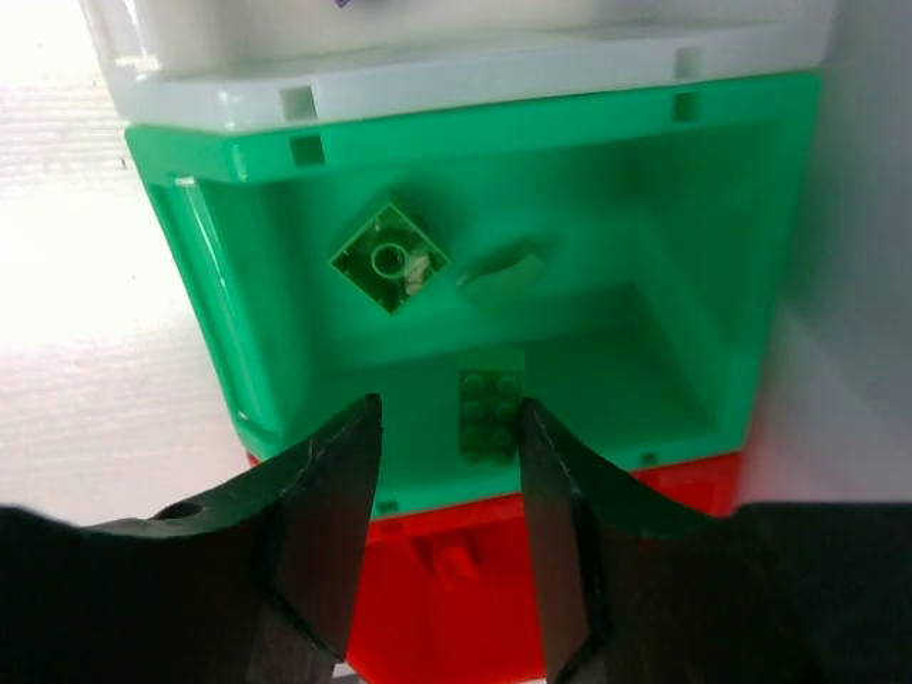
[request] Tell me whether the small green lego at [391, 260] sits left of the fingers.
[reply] yes
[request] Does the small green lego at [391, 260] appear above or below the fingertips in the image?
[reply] above
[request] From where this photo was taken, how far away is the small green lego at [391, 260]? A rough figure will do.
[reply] approx. 20 cm
